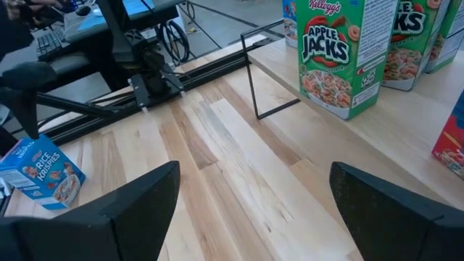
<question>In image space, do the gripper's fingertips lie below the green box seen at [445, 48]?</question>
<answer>Yes.</answer>
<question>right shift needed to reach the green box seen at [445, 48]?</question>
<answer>Yes.</answer>
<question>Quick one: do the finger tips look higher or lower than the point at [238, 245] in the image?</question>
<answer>Higher.</answer>
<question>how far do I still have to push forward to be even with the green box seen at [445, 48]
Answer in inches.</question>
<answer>6.7 inches.</answer>
